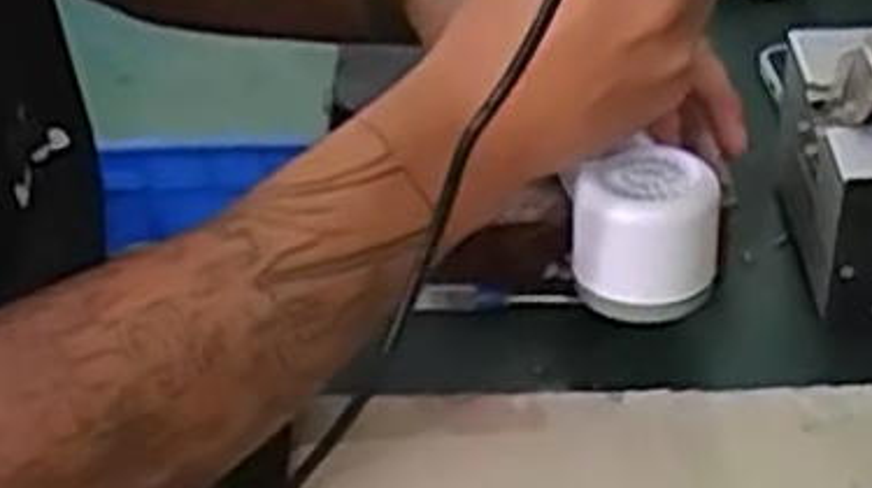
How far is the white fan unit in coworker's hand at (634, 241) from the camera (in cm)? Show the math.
Edges: (642, 135), (642, 324)
Actual size ≈ 7.7 cm
Apparent size = 324 - 135 = 189 px
Focal length ≈ 1470 px
Distance = focal length × actual size / apparent size = 1470 × 7.7 / 189 = 59.9 cm
